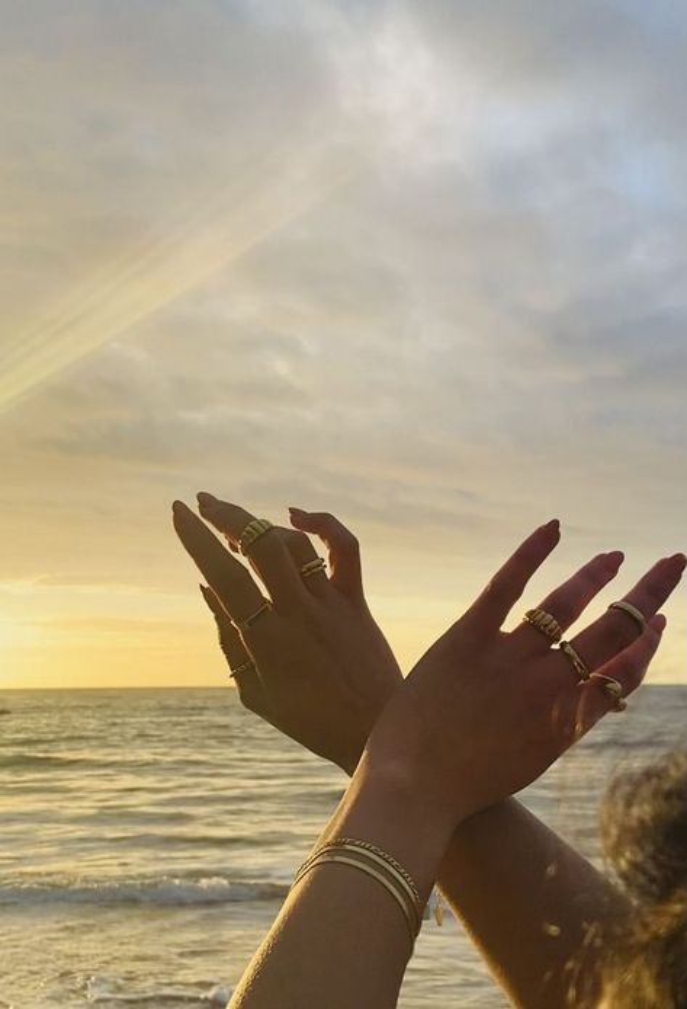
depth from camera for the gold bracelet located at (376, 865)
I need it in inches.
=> 37.2 inches
